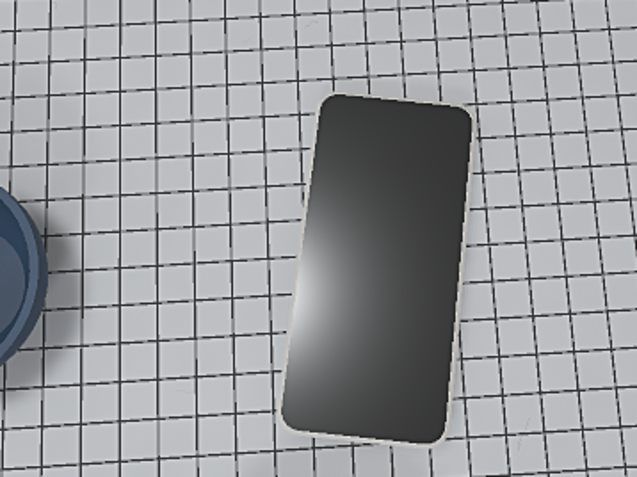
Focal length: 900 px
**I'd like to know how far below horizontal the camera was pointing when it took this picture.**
80 degrees.

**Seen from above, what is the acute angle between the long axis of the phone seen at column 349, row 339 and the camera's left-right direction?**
83 degrees.

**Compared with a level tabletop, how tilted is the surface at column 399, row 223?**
0 degrees.

